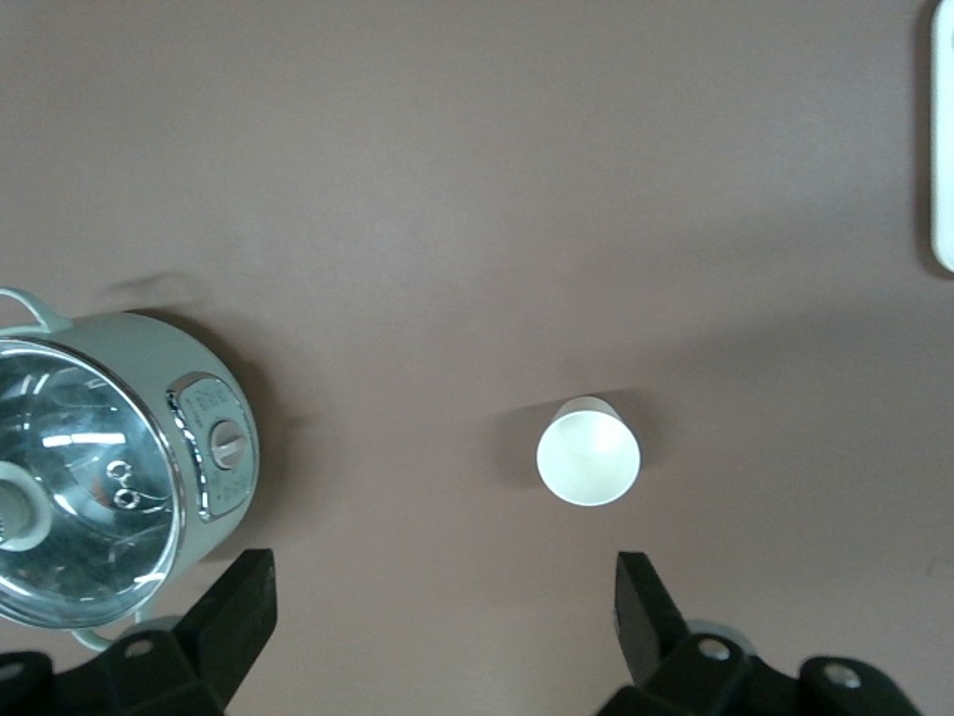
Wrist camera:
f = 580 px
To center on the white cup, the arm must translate right.
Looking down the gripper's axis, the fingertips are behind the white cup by 28.1 centimetres.
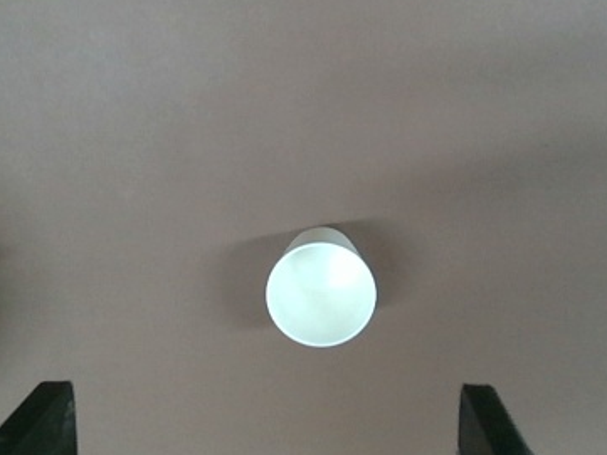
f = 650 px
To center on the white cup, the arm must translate right.
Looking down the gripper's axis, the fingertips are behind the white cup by 29.5 centimetres.
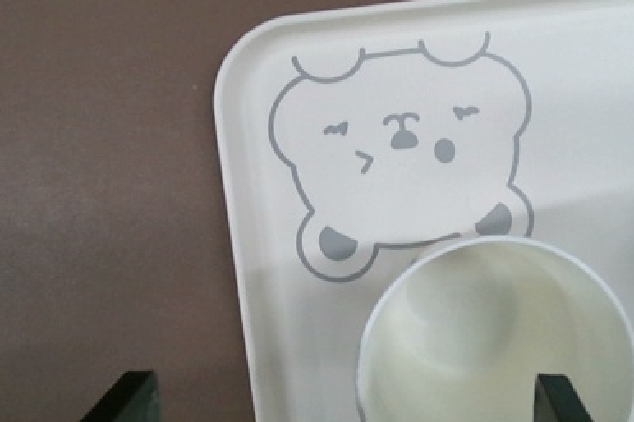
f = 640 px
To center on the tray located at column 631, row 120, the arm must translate right.
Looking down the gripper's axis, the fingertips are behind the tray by 9.7 centimetres.
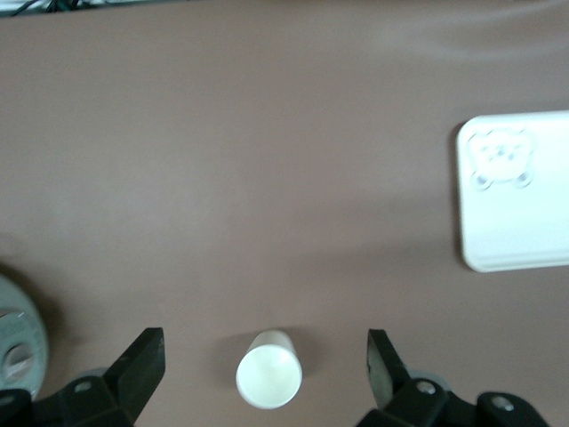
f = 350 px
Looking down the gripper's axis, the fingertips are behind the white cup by 24.2 centimetres.
